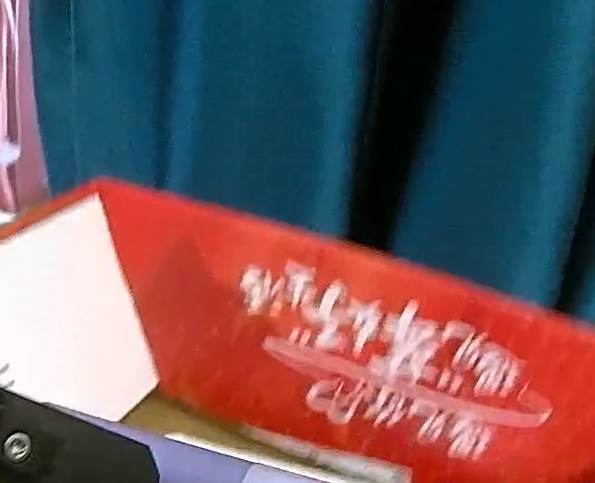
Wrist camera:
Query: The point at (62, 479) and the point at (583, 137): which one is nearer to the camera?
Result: the point at (62, 479)
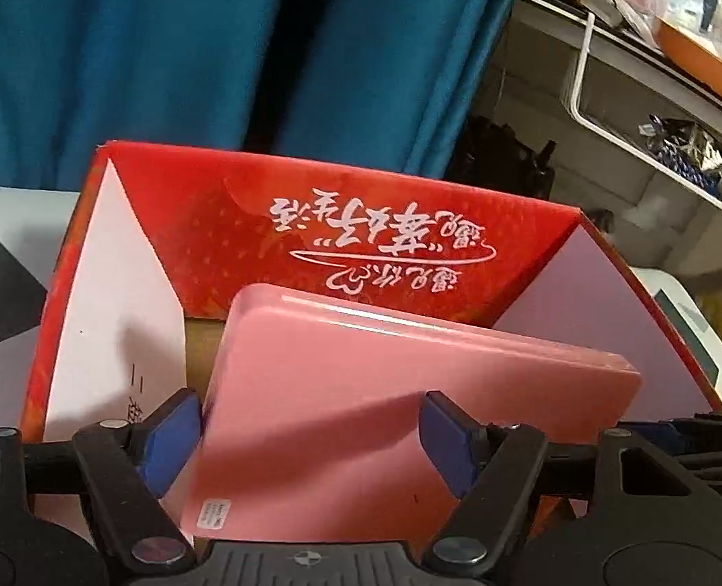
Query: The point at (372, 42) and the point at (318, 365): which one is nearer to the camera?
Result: the point at (318, 365)
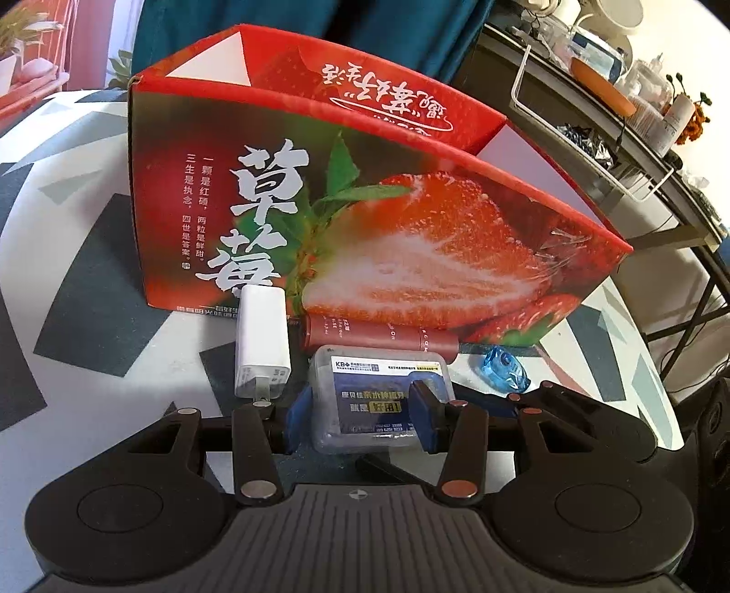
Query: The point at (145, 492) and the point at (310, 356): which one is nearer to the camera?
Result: the point at (145, 492)
